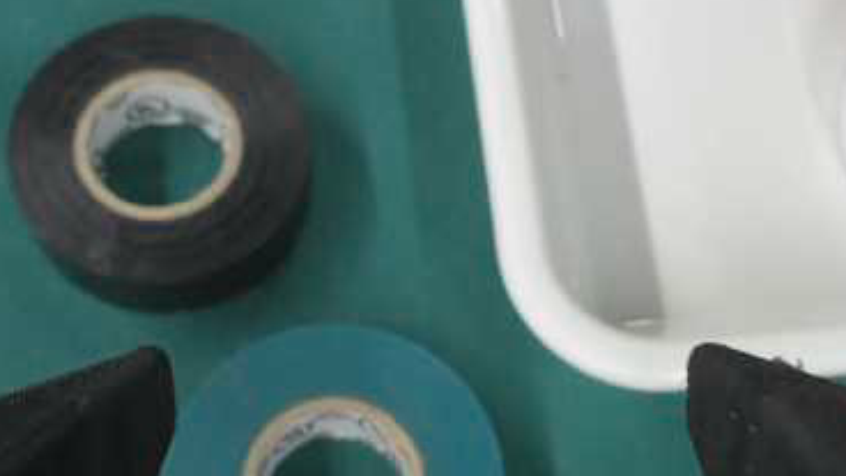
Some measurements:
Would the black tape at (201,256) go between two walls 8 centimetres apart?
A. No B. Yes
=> B
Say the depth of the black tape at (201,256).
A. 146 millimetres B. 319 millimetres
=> B
